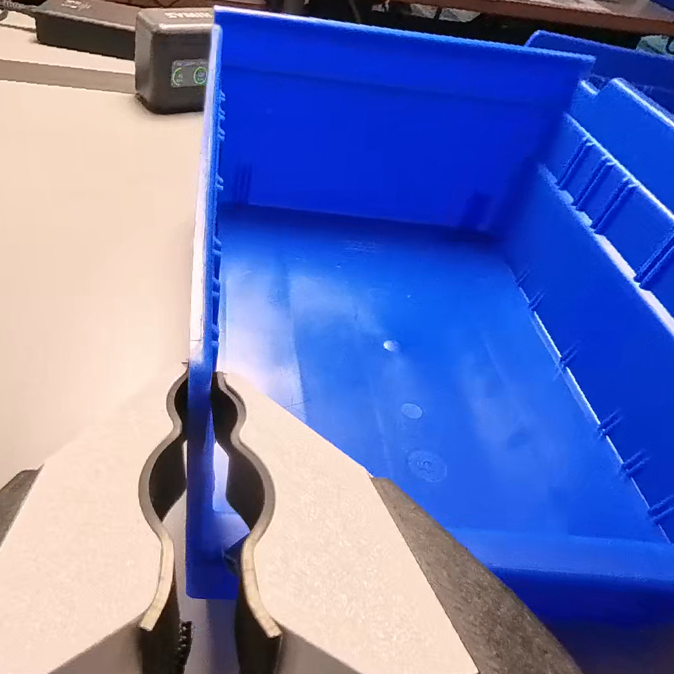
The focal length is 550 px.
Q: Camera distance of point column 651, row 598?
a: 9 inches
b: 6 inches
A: b: 6 inches
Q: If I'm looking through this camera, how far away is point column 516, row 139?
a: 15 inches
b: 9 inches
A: a: 15 inches
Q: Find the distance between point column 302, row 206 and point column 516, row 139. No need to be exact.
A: 5 inches
